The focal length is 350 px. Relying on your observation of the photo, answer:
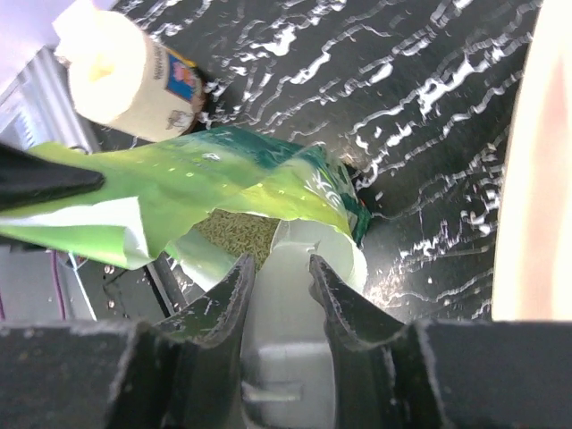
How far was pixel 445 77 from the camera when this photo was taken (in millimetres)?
355

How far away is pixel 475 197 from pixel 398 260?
9.8 cm

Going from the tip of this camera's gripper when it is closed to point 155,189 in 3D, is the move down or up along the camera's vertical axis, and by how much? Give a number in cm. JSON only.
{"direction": "up", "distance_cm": 3.5}

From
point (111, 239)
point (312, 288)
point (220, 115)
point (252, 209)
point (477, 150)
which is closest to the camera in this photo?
point (312, 288)

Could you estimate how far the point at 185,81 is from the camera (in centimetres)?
41.7

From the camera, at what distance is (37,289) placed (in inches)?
23.04

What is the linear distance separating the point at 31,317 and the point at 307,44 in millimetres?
622

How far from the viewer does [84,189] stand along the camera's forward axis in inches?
6.99

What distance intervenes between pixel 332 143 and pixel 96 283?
0.41 m

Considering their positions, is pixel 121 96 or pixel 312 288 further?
pixel 121 96

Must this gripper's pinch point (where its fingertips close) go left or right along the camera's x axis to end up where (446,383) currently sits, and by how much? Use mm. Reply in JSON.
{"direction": "right", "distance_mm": 16}

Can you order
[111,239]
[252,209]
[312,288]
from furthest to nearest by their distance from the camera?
[252,209]
[111,239]
[312,288]

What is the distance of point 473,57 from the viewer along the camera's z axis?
1.134ft

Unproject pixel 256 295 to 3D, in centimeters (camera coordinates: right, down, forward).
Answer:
(-1.1, 2.6, 12.0)

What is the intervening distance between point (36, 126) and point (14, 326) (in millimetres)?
703

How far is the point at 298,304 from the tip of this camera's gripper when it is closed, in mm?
36

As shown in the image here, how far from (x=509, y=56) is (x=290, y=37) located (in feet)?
0.77

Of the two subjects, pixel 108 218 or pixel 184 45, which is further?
pixel 184 45

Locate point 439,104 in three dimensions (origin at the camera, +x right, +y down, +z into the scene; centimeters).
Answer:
(15.4, -11.7, 35.7)

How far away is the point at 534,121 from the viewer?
0.25m

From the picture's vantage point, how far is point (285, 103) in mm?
421

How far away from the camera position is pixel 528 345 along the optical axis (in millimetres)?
33

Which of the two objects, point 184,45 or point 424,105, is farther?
point 184,45

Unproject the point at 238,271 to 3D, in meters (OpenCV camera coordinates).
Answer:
(-0.018, 0.018, 0.121)

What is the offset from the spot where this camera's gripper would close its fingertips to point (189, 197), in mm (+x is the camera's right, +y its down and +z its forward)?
(-53, -31, 42)

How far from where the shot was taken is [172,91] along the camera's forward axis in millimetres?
401

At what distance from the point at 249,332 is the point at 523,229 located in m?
0.24
